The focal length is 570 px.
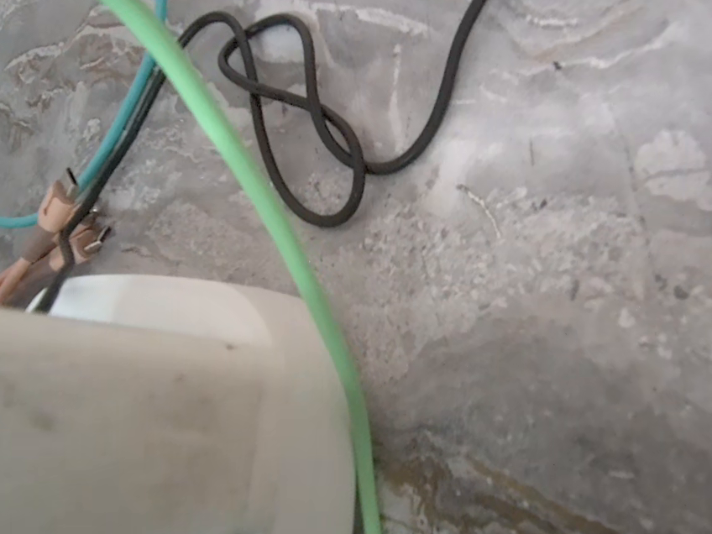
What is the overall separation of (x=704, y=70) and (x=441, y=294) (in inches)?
2.60

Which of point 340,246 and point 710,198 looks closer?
point 710,198

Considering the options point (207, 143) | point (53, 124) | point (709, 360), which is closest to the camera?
point (709, 360)

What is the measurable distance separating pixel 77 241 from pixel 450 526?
148 mm

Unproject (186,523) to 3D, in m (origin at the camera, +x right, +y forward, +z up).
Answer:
(-0.023, 0.081, -0.033)

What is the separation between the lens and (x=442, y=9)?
134mm

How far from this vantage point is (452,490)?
11.6 centimetres

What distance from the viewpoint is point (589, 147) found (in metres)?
0.110

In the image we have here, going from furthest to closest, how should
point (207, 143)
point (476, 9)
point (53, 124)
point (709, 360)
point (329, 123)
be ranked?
1. point (53, 124)
2. point (207, 143)
3. point (329, 123)
4. point (476, 9)
5. point (709, 360)

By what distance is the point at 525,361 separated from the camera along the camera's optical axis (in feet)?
0.364

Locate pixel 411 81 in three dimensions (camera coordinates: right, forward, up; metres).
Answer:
(0.014, 0.136, 0.043)

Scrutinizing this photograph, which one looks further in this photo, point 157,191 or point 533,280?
point 157,191

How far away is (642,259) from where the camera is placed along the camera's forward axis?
0.332 ft

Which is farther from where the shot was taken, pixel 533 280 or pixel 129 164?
pixel 129 164

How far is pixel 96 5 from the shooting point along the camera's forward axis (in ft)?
0.718

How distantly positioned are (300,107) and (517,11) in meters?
0.062

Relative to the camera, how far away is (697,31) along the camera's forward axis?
0.101m

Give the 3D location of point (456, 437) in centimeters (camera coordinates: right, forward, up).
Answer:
(2.1, 11.7, -3.3)

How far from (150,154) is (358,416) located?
11.3 cm

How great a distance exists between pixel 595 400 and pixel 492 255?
34 millimetres

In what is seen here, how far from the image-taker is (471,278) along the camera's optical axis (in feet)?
0.393

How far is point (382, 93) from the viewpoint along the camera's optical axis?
0.460 ft

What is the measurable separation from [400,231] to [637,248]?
0.171 feet
